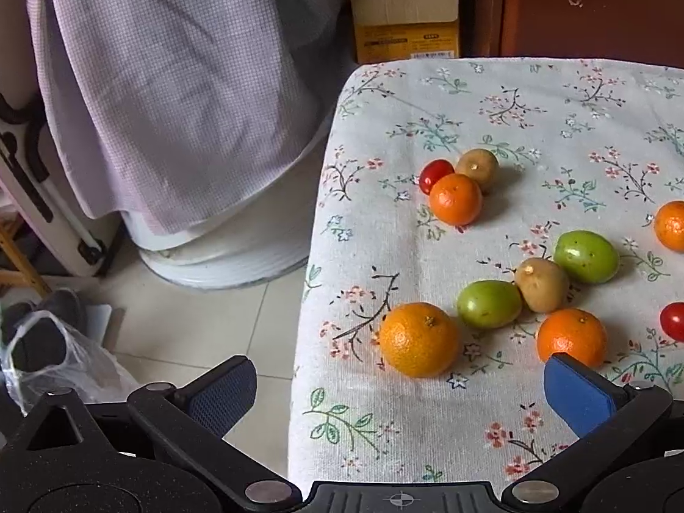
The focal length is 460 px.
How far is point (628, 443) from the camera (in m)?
0.070
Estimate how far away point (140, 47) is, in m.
0.377
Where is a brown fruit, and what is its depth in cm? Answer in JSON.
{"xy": [542, 280], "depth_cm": 21.0}
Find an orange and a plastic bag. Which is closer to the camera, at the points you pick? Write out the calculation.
Orange: pixel (417, 335), depth: about 18.8 cm
Plastic bag: pixel (88, 368), depth: about 40.1 cm
Compare the depths: 18.8 < 40.1
Closer to the camera: orange
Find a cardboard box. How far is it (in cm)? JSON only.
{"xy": [403, 11], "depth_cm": 47.4}
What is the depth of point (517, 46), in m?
0.384
